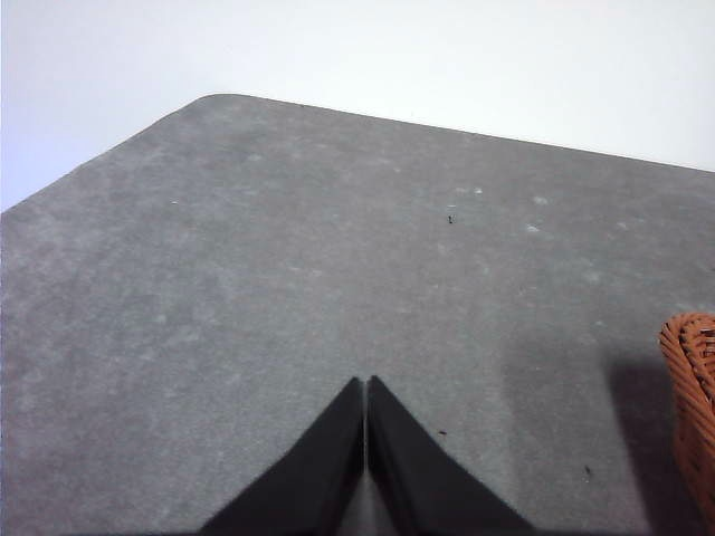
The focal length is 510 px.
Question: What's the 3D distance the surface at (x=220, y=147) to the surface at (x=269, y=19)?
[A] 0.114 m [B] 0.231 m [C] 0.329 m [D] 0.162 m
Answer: B

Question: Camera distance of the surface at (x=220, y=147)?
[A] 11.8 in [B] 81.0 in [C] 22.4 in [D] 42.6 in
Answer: C

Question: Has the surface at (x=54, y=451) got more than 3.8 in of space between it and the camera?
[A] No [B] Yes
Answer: B

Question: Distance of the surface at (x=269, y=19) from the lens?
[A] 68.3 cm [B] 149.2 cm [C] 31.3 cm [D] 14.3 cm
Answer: A

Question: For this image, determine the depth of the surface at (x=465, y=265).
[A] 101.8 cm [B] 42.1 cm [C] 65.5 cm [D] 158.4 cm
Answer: B

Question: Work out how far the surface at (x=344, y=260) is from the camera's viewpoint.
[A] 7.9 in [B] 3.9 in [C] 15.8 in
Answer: C

